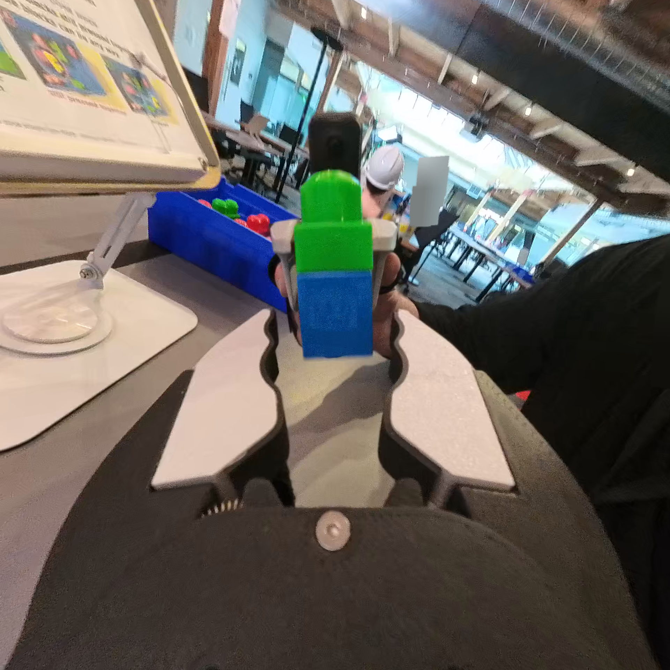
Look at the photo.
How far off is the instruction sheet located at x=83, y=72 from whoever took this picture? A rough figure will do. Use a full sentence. Measured from the camera, the instruction sheet located at x=83, y=72 is 19 cm away.
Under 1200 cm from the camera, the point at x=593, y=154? yes
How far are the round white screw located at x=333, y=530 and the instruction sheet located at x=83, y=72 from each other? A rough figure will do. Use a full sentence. Taking depth into account, the round white screw located at x=333, y=530 and the instruction sheet located at x=83, y=72 are 31 cm apart.
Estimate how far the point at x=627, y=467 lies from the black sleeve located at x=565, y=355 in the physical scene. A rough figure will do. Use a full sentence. The direct distance between the black sleeve located at x=565, y=355 and the point at x=627, y=467 works out to 14 cm.
